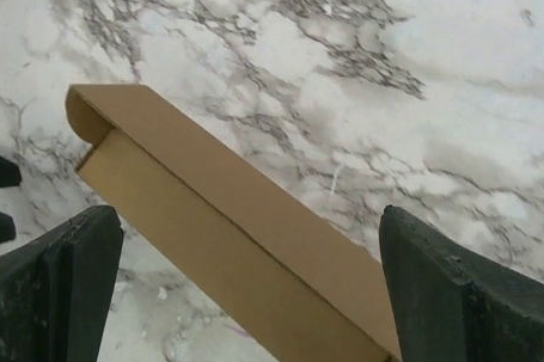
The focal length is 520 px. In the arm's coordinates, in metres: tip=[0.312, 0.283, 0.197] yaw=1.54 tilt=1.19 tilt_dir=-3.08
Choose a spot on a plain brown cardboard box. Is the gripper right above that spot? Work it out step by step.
Plain brown cardboard box: pixel (286, 274)
Where the gripper would land: (303, 253)
Error right in the picture ~ -0.008 m
Error up in the picture ~ -0.009 m
Picture right, in the arm's axes = (cos(yaw), sin(yaw)) = (cos(1.54), sin(1.54)) = (0.031, 1.000)
Picture up, in the arm's axes = (-sin(yaw), cos(yaw)) = (-1.000, 0.031)
Move = error right * picture right + error up * picture up = -0.008 * (0.031, 1.000) + (-0.009) * (-1.000, 0.031) = (0.009, -0.008) m
Target = tip + move = (0.312, 0.283) + (0.009, -0.008) = (0.321, 0.275) m
Length of the move = sqrt(0.009**2 + (-0.008)**2) = 0.012 m
Lined up (within 0.02 m)? 0.012 < 0.02, so yes
